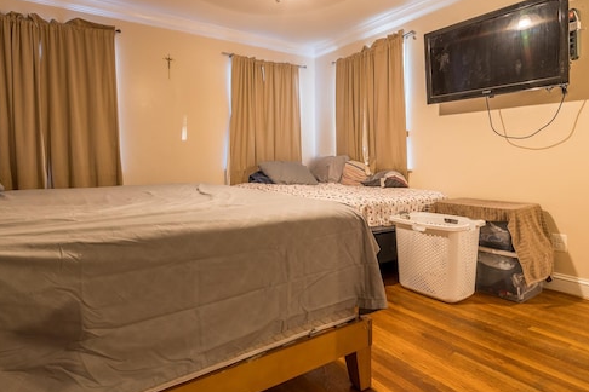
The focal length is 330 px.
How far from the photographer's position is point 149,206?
148 cm

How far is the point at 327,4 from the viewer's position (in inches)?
119

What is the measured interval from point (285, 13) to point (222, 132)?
4.70 ft

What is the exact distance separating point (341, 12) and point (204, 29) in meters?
1.47

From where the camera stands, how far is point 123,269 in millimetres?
893

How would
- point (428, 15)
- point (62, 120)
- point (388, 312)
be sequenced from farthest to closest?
point (428, 15) > point (62, 120) > point (388, 312)

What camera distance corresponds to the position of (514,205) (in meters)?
2.55

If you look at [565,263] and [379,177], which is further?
[379,177]

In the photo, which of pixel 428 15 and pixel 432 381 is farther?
pixel 428 15

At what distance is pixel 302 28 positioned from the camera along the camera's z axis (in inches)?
143

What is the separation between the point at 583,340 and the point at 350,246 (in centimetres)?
146

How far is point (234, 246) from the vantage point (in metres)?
1.10

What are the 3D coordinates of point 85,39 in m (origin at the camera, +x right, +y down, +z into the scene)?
(-1.88, -1.41, 2.69)

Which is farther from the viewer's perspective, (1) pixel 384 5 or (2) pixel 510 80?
(1) pixel 384 5

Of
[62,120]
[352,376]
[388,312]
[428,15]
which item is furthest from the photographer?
[428,15]

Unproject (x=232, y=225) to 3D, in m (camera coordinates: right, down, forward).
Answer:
(-0.22, 0.10, 1.12)

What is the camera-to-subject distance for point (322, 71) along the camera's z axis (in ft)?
14.3

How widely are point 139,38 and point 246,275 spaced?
2997 mm

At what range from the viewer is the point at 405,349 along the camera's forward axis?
1795 mm

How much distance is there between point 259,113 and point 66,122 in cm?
203

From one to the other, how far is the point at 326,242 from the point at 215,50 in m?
3.05

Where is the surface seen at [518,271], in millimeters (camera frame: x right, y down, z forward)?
(1477, 492, 2368)

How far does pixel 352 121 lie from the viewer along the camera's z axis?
12.8ft
